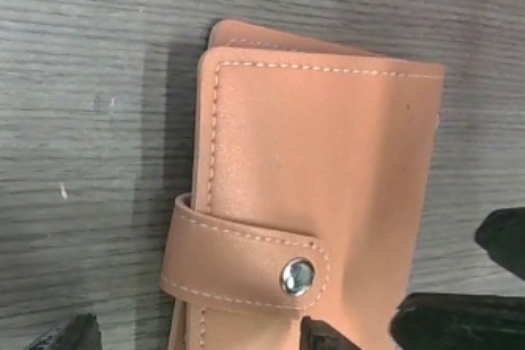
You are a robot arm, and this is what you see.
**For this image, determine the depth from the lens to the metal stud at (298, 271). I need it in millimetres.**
154mm

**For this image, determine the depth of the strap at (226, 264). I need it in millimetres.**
146mm

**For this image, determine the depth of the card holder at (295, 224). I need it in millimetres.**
153mm

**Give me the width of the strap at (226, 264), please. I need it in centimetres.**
2.1cm

